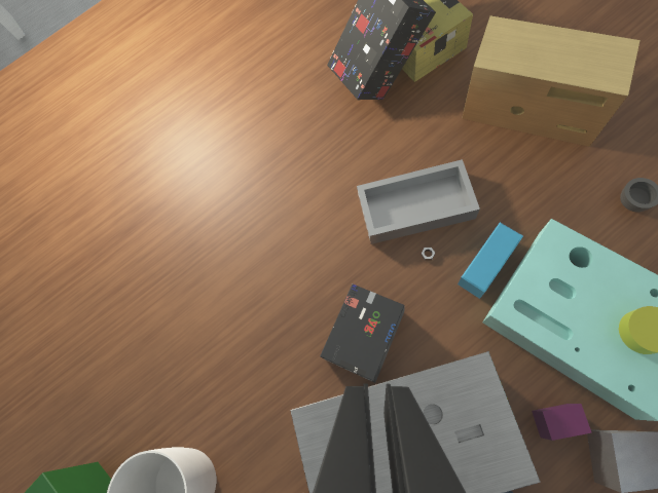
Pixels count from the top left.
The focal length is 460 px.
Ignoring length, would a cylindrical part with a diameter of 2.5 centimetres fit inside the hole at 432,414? no
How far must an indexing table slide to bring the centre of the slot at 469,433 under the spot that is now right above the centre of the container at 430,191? approximately 23.9 centimetres
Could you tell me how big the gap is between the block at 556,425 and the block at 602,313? approximately 2.3 centimetres
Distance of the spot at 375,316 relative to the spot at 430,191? approximately 16.5 centimetres
